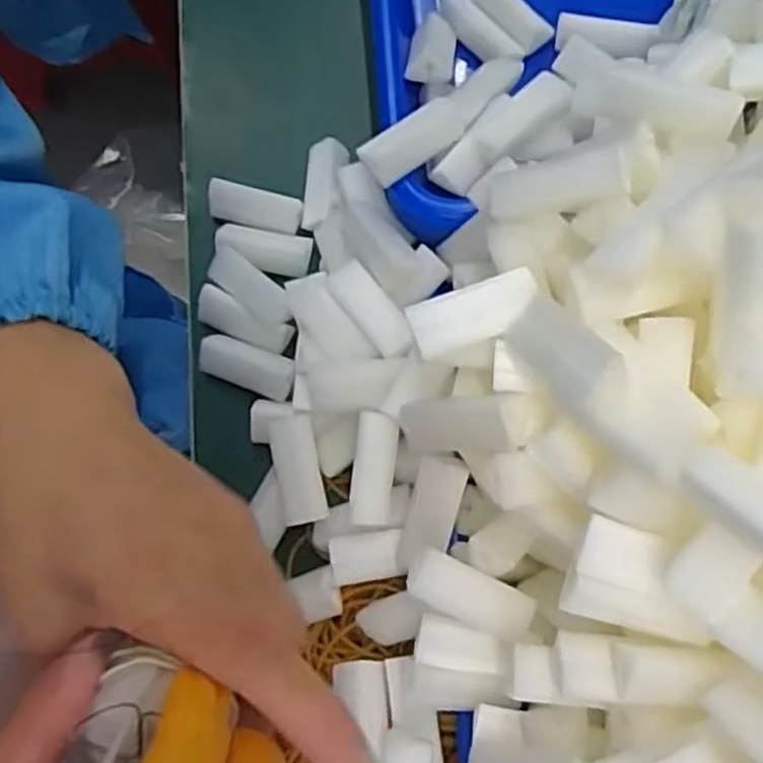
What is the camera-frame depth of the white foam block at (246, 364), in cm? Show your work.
Edges: (199, 349), (293, 383)
Actual span parallel to the image plane ≈ 4.6 cm
Apparent span = sqrt((293 - 199)^2 + (383 - 349)^2) = 100 px
Focal length ≈ 780 px
Depth = focal length * actual span / apparent span = 780 * 4.6 / 100 = 35.9 cm
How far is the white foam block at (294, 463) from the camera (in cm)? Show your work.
Edges: (286, 416), (308, 523)
Actual span parallel to the image plane ≈ 4.8 cm
Apparent span = sqrt((308 - 286)^2 + (523 - 416)^2) = 109 px
Depth = focal length * actual span / apparent span = 780 * 4.8 / 109 = 34.3 cm
